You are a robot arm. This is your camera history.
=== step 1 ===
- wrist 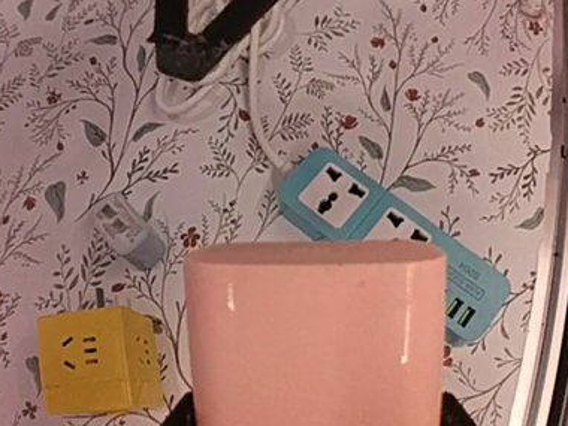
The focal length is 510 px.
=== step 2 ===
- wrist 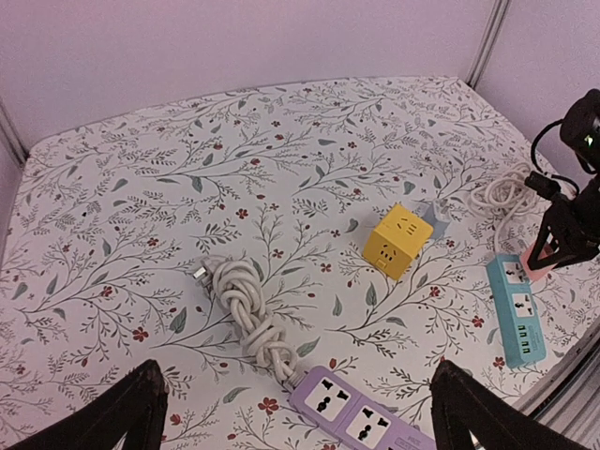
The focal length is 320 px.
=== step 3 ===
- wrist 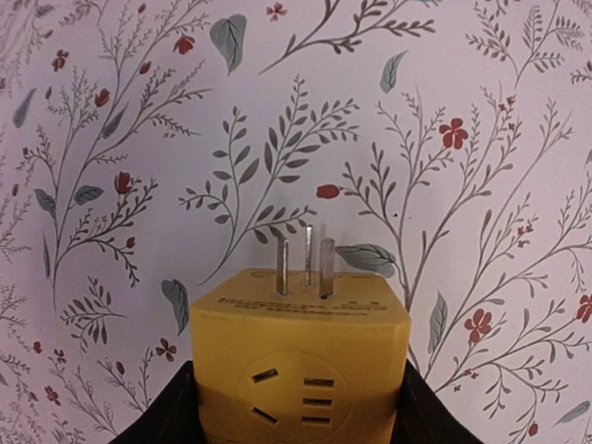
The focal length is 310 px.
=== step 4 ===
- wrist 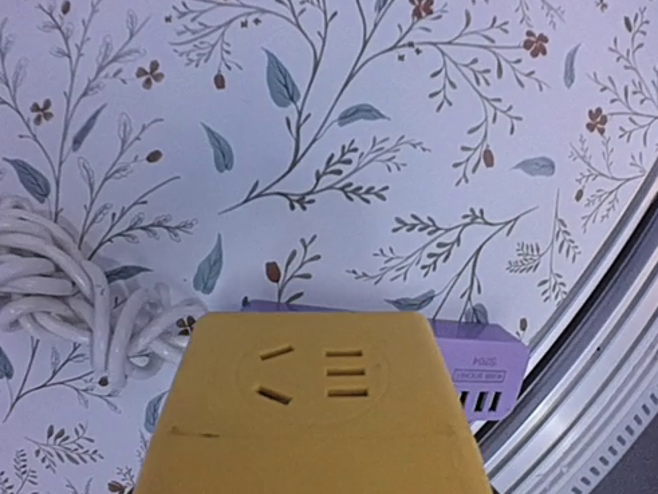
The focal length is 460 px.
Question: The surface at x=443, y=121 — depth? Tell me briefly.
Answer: Looks like 23 cm.

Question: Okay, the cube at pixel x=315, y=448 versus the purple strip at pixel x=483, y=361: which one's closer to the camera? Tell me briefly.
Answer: It looks like the cube is nearer.

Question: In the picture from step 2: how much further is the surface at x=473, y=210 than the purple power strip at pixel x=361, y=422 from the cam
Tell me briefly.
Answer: 22 cm behind.

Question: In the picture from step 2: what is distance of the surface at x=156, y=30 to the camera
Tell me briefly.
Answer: Roughly 46 cm from the viewpoint.

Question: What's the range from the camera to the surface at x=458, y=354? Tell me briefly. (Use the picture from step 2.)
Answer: It's 33 cm away.

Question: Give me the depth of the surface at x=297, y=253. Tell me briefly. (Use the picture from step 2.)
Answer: Approximately 40 cm.

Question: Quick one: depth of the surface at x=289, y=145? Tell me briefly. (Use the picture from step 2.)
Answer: Close to 53 cm.

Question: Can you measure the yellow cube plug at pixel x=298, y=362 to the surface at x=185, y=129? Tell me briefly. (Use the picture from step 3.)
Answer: The distance is about 11 cm.

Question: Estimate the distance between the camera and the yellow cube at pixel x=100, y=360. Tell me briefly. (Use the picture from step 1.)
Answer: Approximately 27 cm.

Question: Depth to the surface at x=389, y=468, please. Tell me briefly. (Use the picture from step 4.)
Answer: Depth: 7 cm.

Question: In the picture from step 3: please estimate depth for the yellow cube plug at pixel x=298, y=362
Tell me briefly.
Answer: 7 cm.

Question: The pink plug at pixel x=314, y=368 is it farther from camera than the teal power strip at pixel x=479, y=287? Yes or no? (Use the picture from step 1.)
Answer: No.

